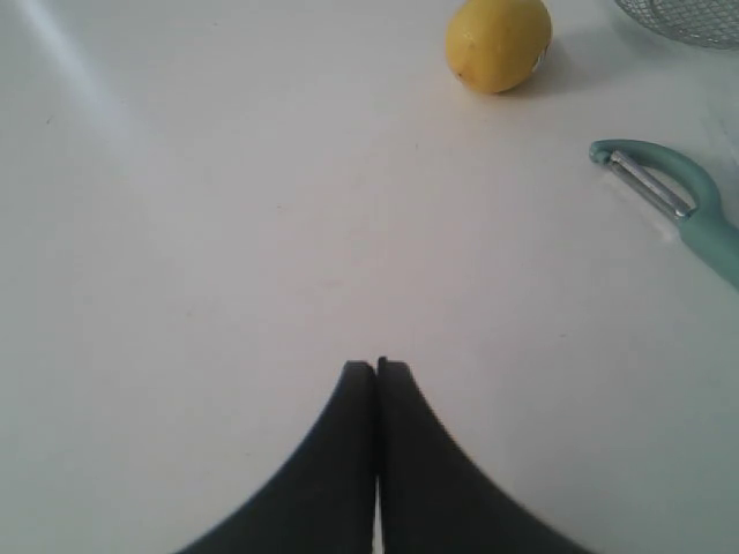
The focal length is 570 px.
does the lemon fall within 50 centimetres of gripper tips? Yep.
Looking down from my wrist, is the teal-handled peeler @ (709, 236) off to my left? Nope.
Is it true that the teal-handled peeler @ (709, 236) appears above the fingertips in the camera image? Yep.
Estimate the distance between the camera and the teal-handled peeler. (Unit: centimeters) 24.3 centimetres.
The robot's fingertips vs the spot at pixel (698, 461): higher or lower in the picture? Higher.
